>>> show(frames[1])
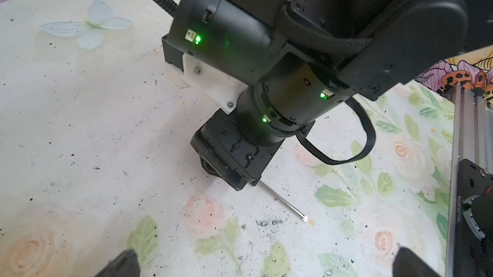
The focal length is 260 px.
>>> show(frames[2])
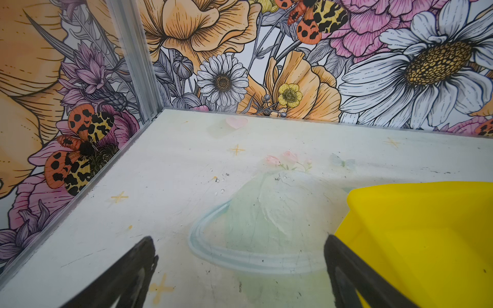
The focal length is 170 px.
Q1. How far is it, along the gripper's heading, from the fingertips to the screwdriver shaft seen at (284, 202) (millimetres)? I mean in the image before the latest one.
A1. about 179 mm

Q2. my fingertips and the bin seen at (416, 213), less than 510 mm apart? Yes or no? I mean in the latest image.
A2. yes

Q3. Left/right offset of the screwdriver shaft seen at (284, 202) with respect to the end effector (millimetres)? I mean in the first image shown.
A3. right by 22 mm

